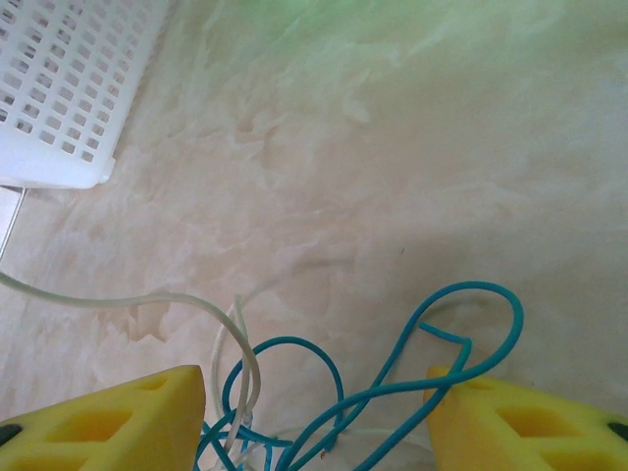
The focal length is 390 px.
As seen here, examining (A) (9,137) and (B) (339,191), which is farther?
(A) (9,137)

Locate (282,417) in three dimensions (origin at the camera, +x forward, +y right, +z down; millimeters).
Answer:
(129, -11, 59)

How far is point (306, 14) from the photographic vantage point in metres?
0.193

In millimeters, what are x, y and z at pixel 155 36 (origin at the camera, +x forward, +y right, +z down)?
(302, -125, -160)

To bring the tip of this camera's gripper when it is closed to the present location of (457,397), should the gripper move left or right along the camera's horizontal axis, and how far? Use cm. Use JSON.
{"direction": "right", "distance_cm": 2.8}

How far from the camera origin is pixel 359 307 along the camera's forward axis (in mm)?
124

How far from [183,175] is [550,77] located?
0.599 ft

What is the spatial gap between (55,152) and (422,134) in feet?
0.785

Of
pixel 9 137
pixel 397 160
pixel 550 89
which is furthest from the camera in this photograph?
pixel 9 137

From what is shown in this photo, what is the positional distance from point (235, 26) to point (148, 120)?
9.3 cm

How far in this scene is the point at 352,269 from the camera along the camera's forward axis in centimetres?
13.0

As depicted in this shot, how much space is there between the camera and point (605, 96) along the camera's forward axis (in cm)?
9.8

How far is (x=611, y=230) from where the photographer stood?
88 mm

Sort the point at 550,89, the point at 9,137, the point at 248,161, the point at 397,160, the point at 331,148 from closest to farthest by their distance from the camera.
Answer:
the point at 550,89
the point at 397,160
the point at 331,148
the point at 248,161
the point at 9,137

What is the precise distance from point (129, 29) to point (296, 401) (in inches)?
11.30

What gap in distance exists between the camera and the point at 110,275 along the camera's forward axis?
0.790 feet

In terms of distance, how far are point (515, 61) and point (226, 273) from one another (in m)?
0.133

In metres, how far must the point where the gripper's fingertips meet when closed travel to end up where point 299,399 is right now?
0.038

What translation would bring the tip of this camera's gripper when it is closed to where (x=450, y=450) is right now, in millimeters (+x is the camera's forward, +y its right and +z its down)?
(-14, 28, 9)

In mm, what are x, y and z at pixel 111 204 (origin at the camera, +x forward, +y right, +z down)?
(274, -145, -25)

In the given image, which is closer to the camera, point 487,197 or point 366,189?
point 487,197

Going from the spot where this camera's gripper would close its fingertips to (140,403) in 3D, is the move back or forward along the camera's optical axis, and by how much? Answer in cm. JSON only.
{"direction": "back", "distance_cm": 2.3}

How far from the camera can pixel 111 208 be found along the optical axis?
27.1 centimetres

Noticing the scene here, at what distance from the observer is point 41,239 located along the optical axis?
349mm

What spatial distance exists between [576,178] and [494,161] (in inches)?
0.85

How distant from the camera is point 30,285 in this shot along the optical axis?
32.8cm

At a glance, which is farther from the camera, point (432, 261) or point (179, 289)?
point (179, 289)
